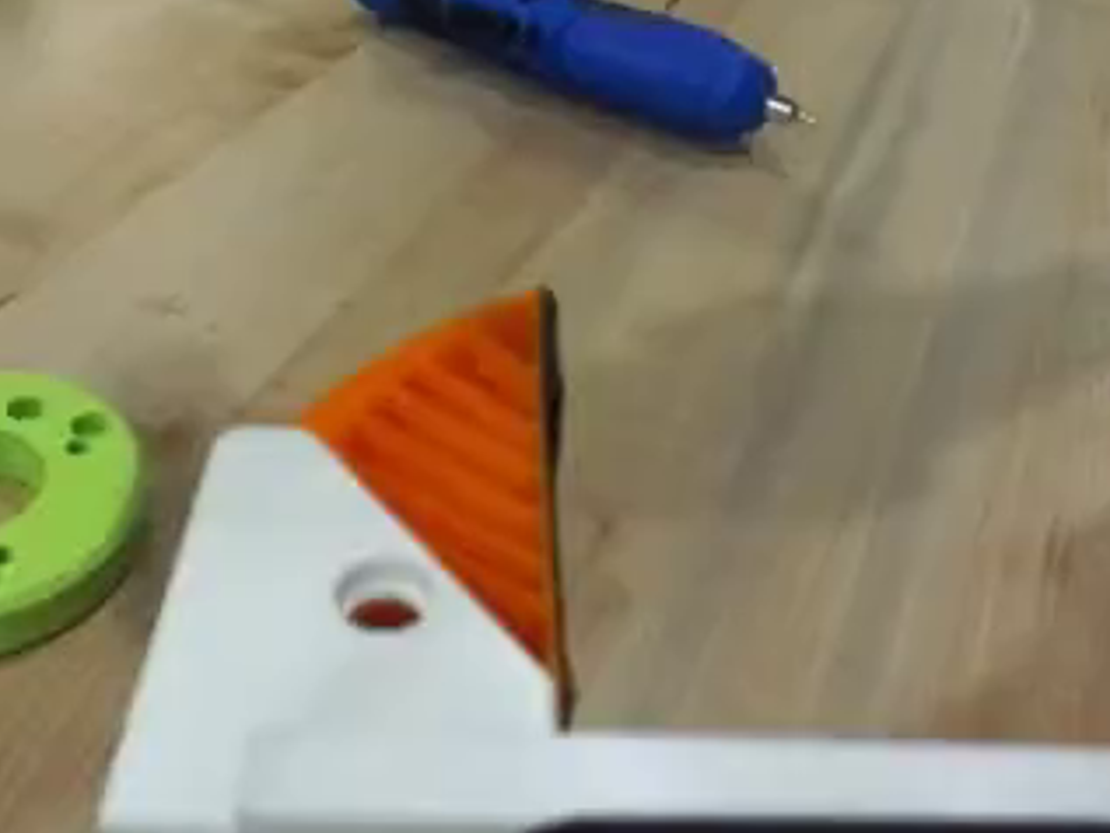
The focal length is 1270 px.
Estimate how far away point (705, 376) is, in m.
0.444
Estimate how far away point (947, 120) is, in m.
0.623
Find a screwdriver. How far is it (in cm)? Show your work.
Location: (635, 61)
Opposite edges: (565, 92), (598, 0)
Size in the image = √((598 − 565)² + (92 − 0)²) = 98 px
True size ≈ 4.4 cm
Depth = focal length × true size / size in the image = 1270 × 4.4 / 98 = 57.0 cm
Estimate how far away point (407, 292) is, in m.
0.458
